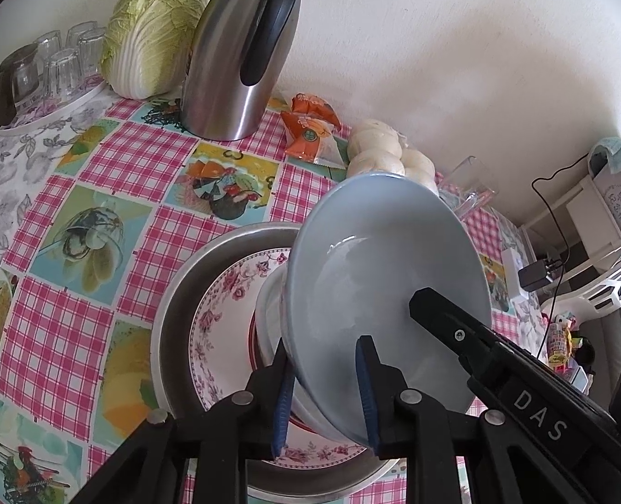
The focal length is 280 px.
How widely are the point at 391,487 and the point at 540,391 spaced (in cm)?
27.4

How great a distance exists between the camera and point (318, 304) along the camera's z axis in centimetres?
12.0

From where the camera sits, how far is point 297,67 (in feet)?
1.453

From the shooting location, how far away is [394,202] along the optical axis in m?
0.130

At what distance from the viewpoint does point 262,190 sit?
34.0 centimetres

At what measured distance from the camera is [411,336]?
0.136m

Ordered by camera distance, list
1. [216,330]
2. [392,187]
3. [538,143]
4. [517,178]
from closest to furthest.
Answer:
[392,187], [216,330], [538,143], [517,178]

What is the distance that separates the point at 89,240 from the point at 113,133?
172mm

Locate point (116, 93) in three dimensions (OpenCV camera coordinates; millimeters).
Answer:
(-297, -248, 304)

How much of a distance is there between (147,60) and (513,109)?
657mm

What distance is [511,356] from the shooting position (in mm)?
66

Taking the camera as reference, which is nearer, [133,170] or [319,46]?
[133,170]

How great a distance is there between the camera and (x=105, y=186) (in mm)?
257

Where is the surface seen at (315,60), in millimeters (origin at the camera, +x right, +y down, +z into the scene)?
(4, -350, 427)

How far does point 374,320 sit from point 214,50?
0.325 metres

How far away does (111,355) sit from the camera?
0.620 feet

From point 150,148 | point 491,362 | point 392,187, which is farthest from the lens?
point 150,148

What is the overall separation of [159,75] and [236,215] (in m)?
0.250

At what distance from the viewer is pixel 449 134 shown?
523mm

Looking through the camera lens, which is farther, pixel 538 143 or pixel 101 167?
pixel 538 143

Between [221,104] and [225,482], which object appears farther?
[221,104]

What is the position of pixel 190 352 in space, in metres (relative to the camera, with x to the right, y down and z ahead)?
(-0.083, 0.066, 0.170)

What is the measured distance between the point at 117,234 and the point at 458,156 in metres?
0.660
